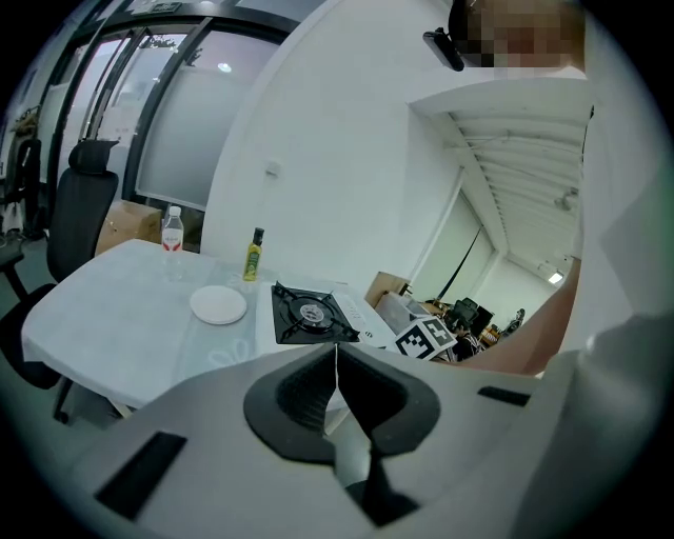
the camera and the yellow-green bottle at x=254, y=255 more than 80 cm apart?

No

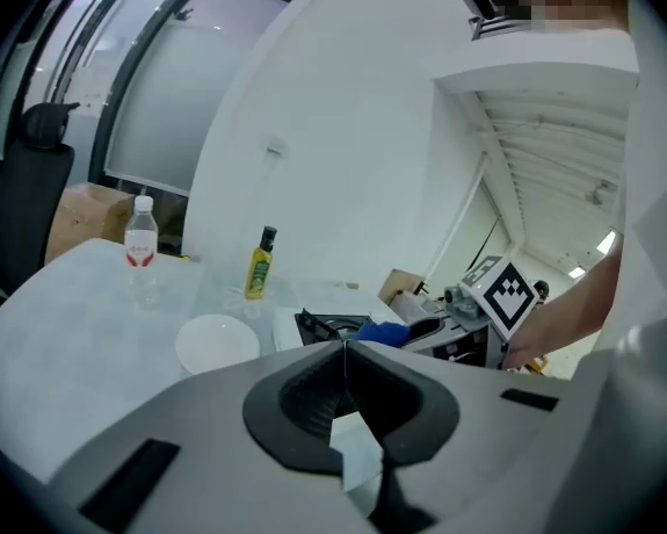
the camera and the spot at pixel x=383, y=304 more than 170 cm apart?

No

